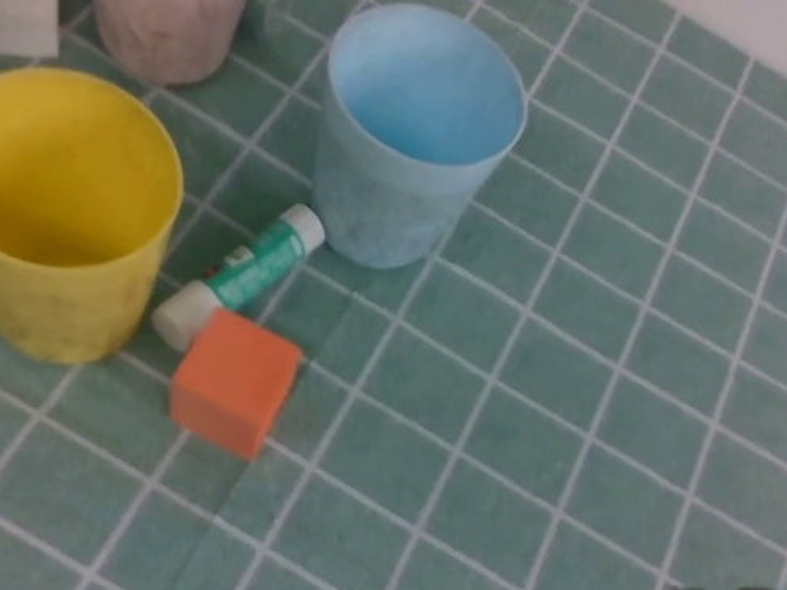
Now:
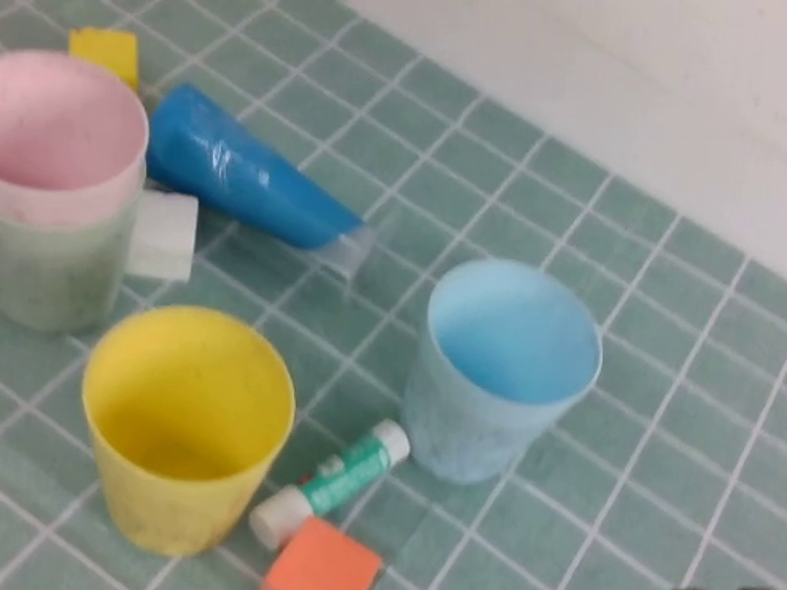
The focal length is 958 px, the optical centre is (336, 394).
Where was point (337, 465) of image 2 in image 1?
[245, 255]
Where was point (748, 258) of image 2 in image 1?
[679, 15]
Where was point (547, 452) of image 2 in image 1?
[474, 232]
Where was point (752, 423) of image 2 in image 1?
[688, 189]
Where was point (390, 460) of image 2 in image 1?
[304, 247]
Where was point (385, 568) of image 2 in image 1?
[308, 362]
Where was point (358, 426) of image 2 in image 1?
[266, 214]
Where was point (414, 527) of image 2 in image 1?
[336, 318]
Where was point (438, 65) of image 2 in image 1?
out of view
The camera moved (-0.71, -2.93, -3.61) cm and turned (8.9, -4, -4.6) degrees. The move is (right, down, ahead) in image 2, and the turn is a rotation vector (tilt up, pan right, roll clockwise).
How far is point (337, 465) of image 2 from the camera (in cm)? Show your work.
Same point in image 1: (245, 255)
Lens distortion: small
Without the rotation = (245, 255) rotated by (-8.9, 4, 4.6) degrees = (318, 401)
Shift in y = 401 - 465 = -64 px
Pixels from centre = 401 - 394 = 7 px
Depth = (focal length × move down - pixels from centre × move ahead) / shift = (958 × (-2.93) - 7 × (-3.61)) / (-64) = (-2806.94 - (-25.27)) / (-64) = -2781.67 / (-64) = 43.5 cm
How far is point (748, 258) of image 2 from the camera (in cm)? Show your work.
Same point in image 1: (679, 15)
Lens distortion: small
Without the rotation = (679, 15) rotated by (-8.9, 4, 4.6) degrees = (762, 200)
Shift in y = 200 - 258 = -58 px
Pixels from centre = 200 - 394 = -194 px
Depth = (focal length × move down - pixels from centre × move ahead) / shift = (958 × (-2.93) - (-194) × (-3.61)) / (-58) = (-2806.94 - 700.34) / (-58) = -3507.28 / (-58) = 60.5 cm
